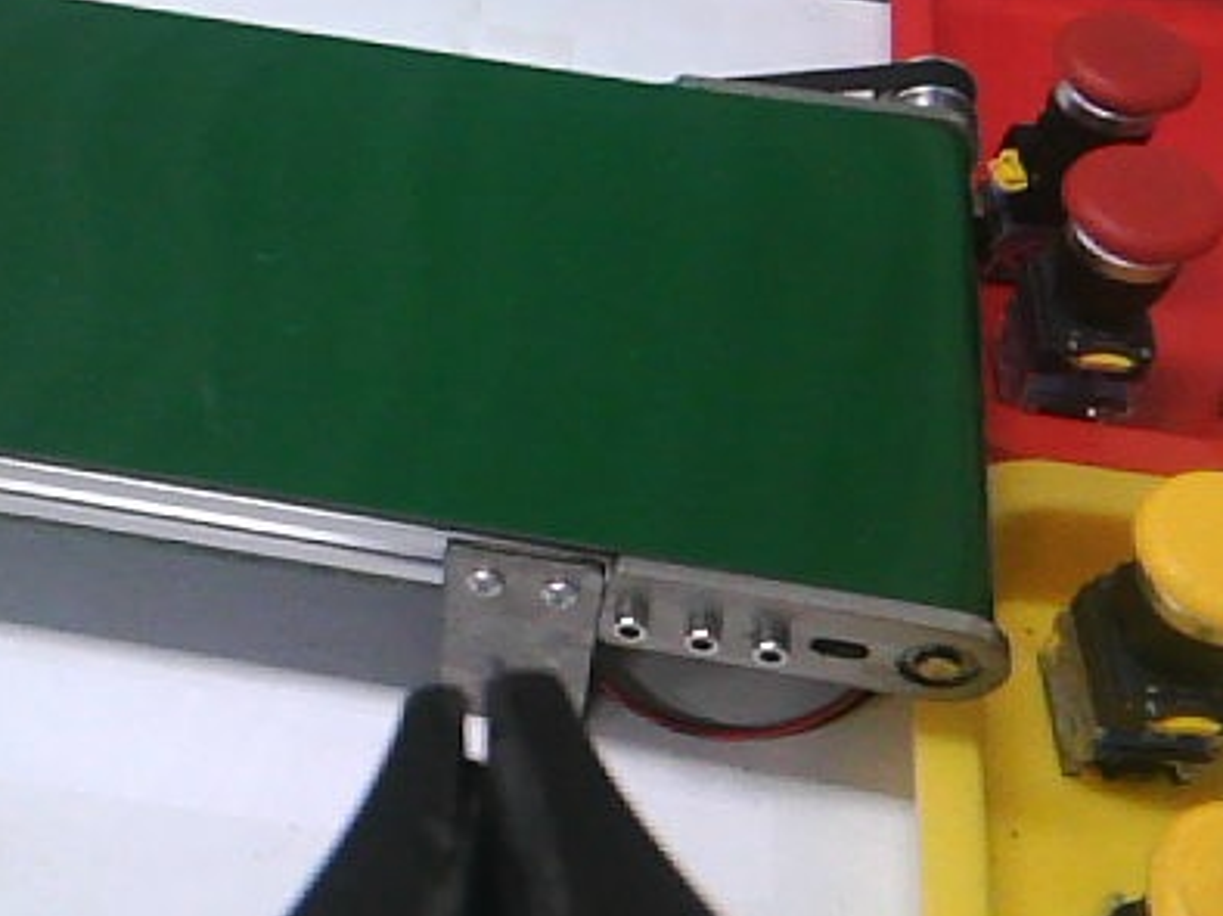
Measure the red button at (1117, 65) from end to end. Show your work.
Actual size ≈ 3.6 cm
Edges: (1056, 65), (1199, 65)
Size in the image = 1199 - 1056 = 143 px
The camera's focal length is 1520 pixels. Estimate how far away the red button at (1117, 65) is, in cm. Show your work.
Depth = focal length * actual size / size in the image = 1520 * 3.6 / 143 = 38.3 cm
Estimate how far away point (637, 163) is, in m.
0.381
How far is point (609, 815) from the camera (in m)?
0.091
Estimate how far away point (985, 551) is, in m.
0.310
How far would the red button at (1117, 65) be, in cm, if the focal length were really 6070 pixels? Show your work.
Depth = focal length * actual size / size in the image = 6070 * 3.6 / 143 = 152.8 cm
